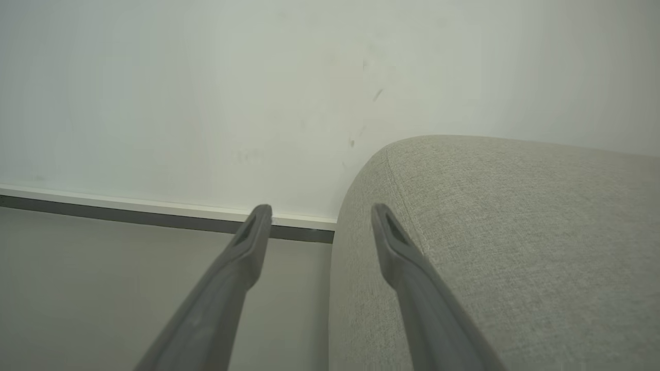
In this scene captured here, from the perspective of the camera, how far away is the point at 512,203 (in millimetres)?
148

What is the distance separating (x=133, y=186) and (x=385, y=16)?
565mm

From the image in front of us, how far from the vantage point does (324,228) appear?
1.770ft

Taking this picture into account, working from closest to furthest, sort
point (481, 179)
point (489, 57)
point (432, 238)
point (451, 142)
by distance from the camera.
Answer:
point (432, 238)
point (481, 179)
point (451, 142)
point (489, 57)

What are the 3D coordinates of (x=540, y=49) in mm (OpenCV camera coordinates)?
(313, -235, 349)

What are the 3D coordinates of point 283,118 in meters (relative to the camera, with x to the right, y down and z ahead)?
(-0.078, -0.152, 0.425)

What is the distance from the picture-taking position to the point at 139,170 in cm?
49.1

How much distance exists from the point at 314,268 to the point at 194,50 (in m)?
0.43

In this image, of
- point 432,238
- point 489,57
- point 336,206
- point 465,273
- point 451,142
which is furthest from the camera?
point 336,206

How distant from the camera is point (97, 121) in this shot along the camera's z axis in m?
0.43

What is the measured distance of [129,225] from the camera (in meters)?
0.54

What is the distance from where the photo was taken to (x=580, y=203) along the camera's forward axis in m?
0.14

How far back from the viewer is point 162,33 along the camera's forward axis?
357 mm

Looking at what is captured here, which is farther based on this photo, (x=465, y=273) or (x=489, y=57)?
(x=489, y=57)

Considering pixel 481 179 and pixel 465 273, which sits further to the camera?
pixel 481 179

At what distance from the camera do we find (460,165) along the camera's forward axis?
19.3 cm

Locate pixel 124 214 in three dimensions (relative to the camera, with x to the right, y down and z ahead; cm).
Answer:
(-46.0, 1.4, 54.9)

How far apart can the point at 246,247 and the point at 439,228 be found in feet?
0.38

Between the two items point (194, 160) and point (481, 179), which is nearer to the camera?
point (481, 179)

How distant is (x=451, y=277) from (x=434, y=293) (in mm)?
67

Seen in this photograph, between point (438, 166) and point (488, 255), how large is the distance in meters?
0.09

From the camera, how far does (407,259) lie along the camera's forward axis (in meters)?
0.08

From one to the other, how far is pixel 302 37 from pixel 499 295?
0.40 m
